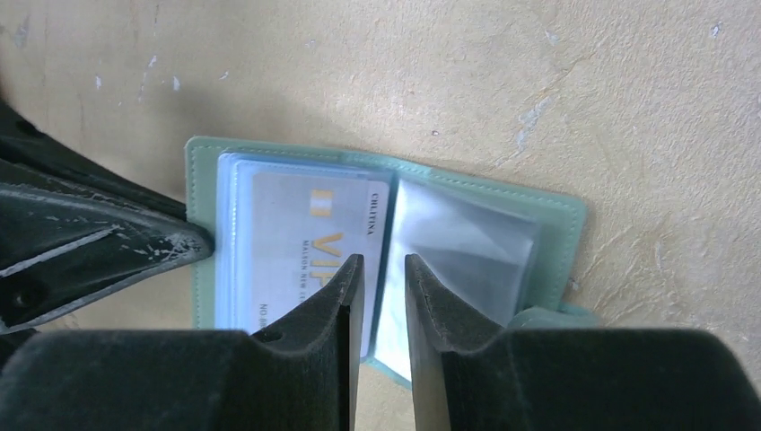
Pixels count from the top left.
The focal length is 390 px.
To center the gripper on the sage-green card holder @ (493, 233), go left or right?
Right
